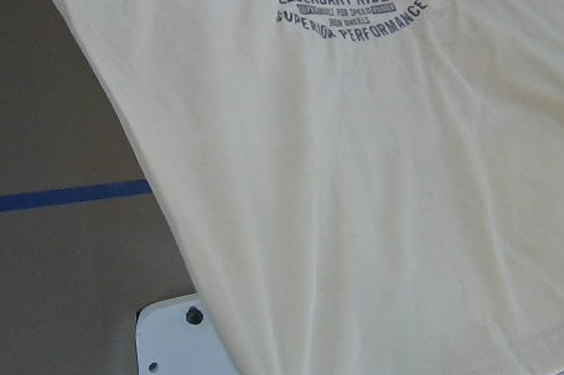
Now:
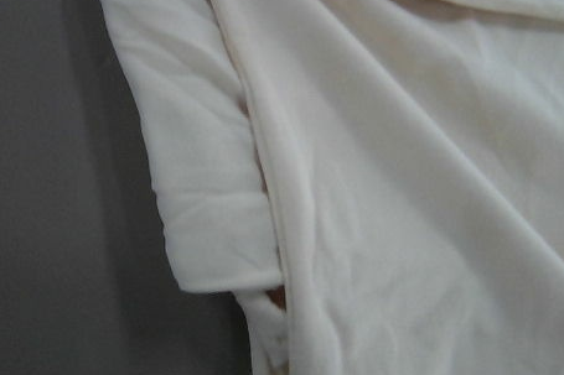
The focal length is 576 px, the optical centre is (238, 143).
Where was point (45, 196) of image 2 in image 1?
out of view
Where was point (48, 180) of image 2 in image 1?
out of view
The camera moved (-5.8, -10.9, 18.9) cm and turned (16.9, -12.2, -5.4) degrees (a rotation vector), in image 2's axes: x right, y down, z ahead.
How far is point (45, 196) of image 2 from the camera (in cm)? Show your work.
Match in image 1: out of view, so can't triangulate
Depth by eye ~ 20.2 cm
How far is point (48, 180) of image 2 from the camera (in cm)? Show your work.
Match in image 1: out of view, so can't triangulate
Depth by eye ~ 20.4 cm
